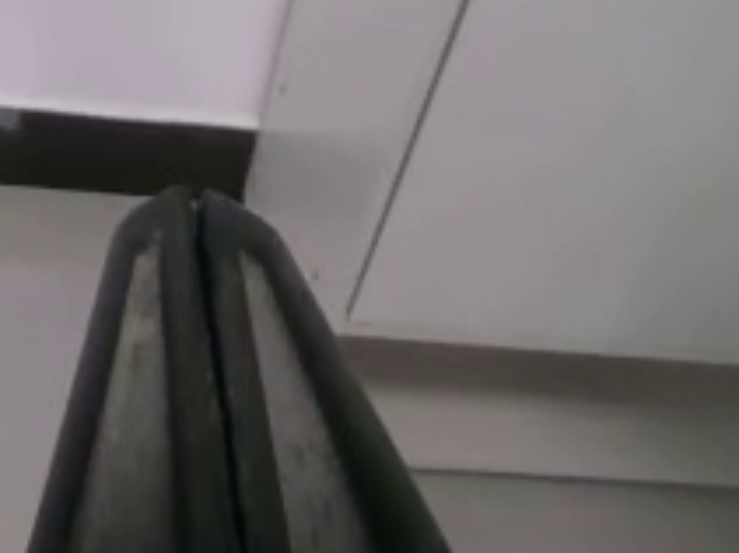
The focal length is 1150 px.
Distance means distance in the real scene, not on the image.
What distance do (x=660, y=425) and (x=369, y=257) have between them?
333mm

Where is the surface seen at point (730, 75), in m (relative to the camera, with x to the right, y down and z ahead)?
(0.168, -0.098, 0.612)

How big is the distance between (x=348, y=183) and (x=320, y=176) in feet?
0.199

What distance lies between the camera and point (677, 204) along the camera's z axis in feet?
2.194

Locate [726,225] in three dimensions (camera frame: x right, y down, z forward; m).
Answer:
(0.187, -0.028, 0.688)

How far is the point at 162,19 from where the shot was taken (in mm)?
825

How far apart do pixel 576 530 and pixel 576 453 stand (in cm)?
5.4

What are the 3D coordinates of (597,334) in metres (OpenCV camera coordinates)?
(0.129, 0.034, 0.734)

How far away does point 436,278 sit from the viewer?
67.0cm

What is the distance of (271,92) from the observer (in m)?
0.870

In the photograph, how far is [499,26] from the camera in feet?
1.828

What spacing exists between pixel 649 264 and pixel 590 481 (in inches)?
8.82

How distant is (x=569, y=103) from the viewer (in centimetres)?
60.1

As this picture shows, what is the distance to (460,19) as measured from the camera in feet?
1.804

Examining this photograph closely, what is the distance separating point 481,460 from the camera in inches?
32.31

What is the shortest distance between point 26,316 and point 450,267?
318mm

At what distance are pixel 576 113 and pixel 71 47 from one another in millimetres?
394

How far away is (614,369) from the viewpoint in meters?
0.887
